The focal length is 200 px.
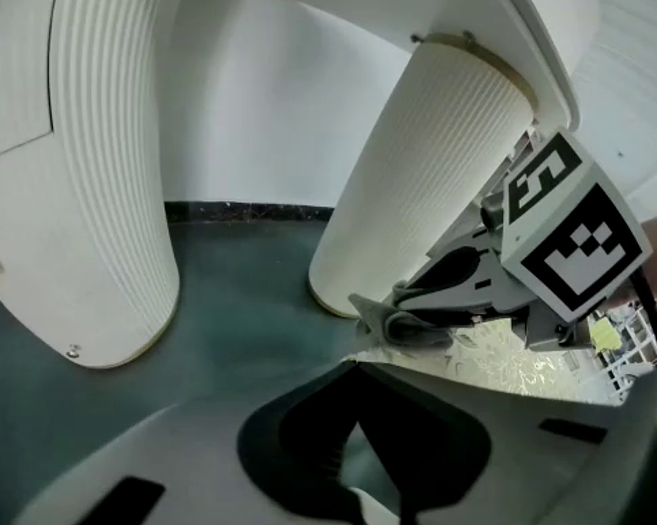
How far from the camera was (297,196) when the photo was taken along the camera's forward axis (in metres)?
0.841

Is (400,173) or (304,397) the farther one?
(400,173)

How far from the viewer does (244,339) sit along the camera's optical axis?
0.525m

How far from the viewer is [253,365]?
48.8 cm

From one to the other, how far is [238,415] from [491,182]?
1.884m

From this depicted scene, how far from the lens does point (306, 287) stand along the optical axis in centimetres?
71.3

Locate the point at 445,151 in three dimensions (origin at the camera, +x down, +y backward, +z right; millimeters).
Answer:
(-197, -298, 199)

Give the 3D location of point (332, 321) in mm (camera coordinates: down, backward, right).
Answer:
(192, -654, 11)

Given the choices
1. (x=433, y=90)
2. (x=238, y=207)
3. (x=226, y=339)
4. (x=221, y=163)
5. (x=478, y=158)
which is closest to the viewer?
(x=433, y=90)

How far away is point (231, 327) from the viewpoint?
535 millimetres

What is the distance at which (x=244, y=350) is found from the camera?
50.6cm

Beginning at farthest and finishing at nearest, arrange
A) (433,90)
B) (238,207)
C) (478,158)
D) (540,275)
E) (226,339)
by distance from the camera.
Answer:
(238,207)
(226,339)
(478,158)
(433,90)
(540,275)

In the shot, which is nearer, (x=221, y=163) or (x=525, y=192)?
(x=525, y=192)

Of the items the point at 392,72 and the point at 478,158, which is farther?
the point at 392,72

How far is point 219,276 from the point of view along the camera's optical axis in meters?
0.624

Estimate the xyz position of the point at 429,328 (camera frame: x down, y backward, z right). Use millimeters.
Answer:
(60, -166, 89)

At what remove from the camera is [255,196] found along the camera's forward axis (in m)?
0.762

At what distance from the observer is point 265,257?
29.18 inches

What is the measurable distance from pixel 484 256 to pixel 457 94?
297 mm

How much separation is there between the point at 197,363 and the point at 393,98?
0.730m

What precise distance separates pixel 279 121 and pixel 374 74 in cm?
36.3

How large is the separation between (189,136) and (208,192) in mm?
204

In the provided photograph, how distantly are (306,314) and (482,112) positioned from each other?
2.165 ft
